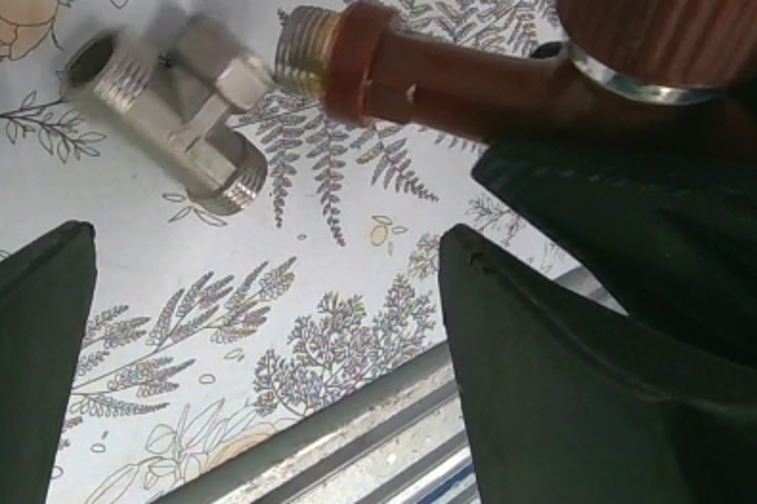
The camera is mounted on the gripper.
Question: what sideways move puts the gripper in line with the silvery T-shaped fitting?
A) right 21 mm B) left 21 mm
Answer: B

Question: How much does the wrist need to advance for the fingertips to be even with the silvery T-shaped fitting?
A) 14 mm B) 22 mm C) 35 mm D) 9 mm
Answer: C

